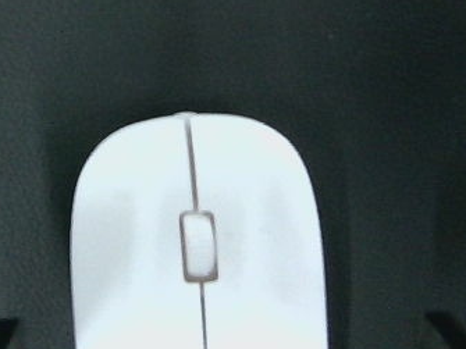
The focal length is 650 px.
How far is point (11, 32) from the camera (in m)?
0.154
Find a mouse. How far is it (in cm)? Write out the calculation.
Location: (198, 281)
Edge pixels: (71, 271), (323, 271)
Apparent size = 323 - 71 = 252 px
Real size ~ 6.0 cm
Depth = focal length * real size / apparent size = 650 * 6.0 / 252 = 15.5 cm
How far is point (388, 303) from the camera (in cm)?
17.4
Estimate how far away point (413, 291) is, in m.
0.174
